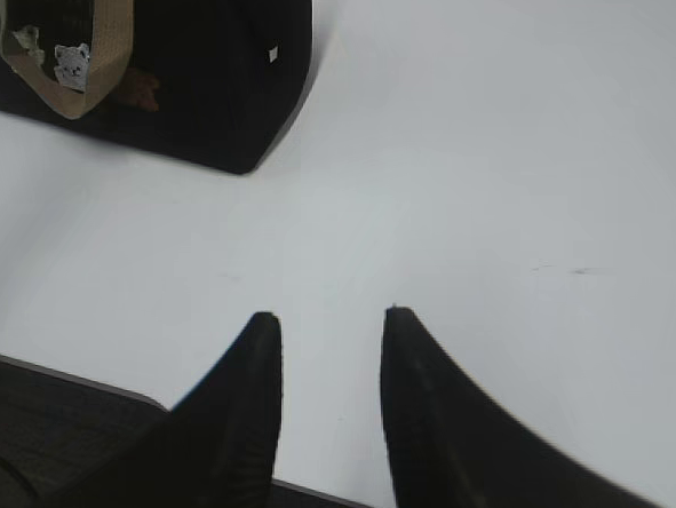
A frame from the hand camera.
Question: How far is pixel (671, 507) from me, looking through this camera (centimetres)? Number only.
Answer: 29.7

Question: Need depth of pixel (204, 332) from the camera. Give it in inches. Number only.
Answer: 13.7

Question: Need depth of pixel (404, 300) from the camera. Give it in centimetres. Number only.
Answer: 36.2

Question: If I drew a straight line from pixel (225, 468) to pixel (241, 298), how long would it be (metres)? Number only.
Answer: 0.298

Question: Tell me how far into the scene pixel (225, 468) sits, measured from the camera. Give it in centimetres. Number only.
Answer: 6.7

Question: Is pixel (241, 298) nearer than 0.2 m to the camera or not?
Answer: nope

